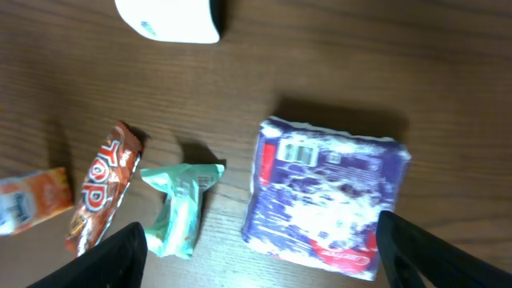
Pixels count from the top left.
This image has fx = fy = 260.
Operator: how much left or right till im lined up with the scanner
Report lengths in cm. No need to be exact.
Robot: left: 8 cm
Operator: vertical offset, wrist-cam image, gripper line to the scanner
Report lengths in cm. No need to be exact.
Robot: up: 8 cm
